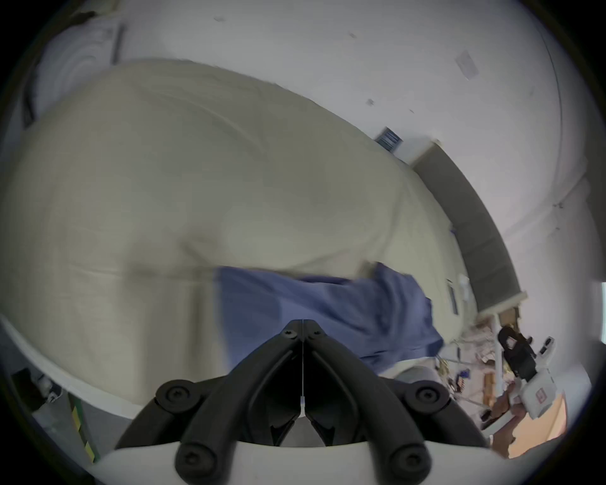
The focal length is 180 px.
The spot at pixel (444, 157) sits 996 mm from the camera.
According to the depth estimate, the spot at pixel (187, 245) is 189 mm from the camera.
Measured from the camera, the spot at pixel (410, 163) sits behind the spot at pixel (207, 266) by 930 mm.
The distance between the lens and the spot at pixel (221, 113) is 359 mm.
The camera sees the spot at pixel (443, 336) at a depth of 342 mm.
